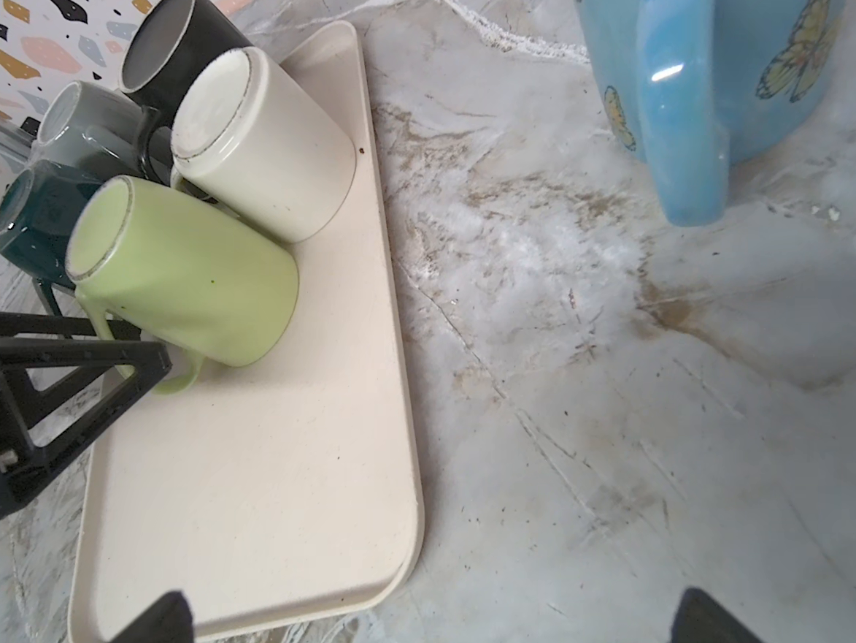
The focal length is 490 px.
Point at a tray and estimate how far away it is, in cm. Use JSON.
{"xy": [252, 496], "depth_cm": 28.4}
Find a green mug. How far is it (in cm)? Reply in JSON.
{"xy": [169, 264], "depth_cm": 26.6}
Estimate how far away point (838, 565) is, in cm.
15.3
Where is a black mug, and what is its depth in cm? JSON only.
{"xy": [184, 33], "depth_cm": 29.8}
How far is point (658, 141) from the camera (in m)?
0.14
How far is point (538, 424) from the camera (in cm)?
21.4
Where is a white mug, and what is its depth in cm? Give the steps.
Location: (262, 149)
Opposite edges: (227, 204), (301, 90)
Apparent span = sqrt((301 - 227)**2 + (204 - 90)**2) = 136 px
Actual span ~ 7.6 cm
Depth = focal length * actual span / apparent span = 490 * 7.6 / 136 = 27.4 cm
